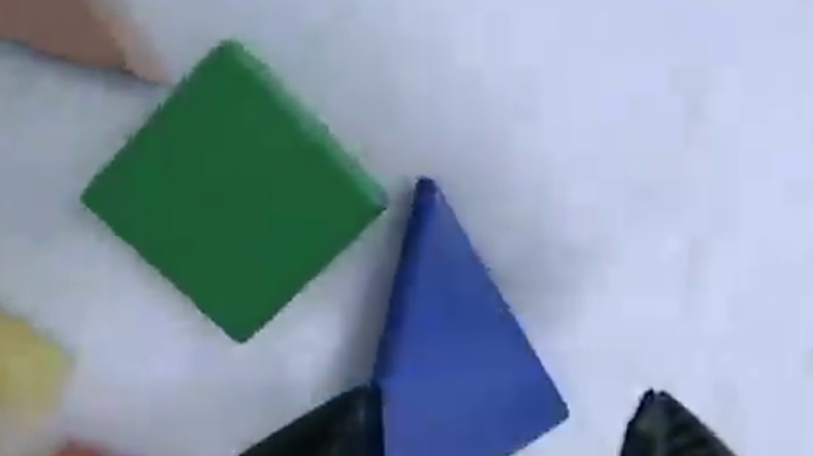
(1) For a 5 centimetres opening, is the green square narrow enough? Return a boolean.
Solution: True
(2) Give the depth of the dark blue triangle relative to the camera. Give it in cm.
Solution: 13.0
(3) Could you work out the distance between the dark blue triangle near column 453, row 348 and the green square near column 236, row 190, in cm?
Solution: 4.3
